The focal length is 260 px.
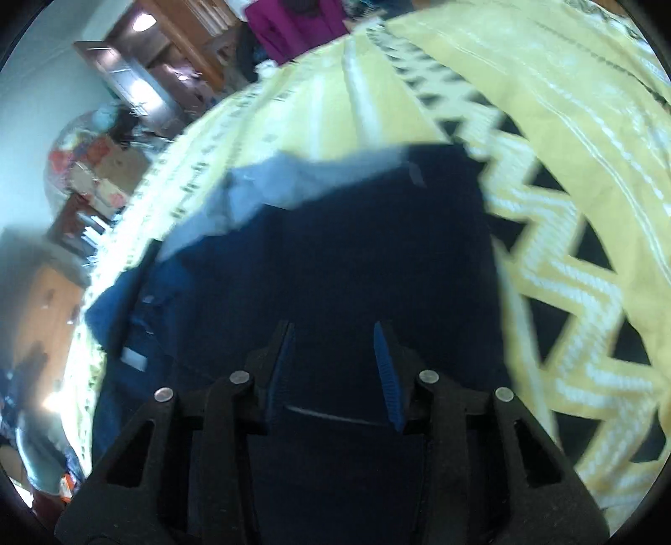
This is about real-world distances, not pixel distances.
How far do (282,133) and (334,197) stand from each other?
0.302m

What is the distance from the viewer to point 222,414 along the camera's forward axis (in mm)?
61

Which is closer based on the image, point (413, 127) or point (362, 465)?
point (362, 465)

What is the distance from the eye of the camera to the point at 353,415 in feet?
0.500

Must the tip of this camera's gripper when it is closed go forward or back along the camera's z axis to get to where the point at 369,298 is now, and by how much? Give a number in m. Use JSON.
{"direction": "forward", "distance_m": 0.059}

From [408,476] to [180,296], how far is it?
29.6cm

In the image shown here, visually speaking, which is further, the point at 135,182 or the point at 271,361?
the point at 135,182

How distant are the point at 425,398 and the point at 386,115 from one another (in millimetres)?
367

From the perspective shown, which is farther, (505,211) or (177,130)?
(177,130)

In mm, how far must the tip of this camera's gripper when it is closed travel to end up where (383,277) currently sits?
79

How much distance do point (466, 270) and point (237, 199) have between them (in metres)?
0.318

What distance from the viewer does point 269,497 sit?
13.7 centimetres

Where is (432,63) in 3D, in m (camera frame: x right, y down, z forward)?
(0.195, -0.440, 0.377)

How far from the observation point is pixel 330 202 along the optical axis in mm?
254

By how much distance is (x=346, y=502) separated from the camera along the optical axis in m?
0.124

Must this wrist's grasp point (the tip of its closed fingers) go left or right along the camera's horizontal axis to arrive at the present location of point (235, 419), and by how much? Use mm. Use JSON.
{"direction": "left", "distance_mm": 29}

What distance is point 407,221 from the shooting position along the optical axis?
0.206m

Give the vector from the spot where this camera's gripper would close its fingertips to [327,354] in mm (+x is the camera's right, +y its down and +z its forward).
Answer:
(-8, 17, 51)

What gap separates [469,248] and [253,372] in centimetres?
16.2

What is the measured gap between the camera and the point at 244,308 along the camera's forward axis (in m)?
0.229

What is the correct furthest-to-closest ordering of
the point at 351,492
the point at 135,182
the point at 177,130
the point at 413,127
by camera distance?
the point at 177,130, the point at 135,182, the point at 413,127, the point at 351,492

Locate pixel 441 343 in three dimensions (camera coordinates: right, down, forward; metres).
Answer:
(0.065, 0.041, 0.151)

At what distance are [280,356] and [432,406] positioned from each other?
5.5 cm

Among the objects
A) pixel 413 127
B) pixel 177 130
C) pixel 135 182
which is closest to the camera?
pixel 413 127

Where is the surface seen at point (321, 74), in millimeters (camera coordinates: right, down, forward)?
(-47, -583, 585)

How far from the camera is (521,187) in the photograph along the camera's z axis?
17.4 cm

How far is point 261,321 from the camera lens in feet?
0.704
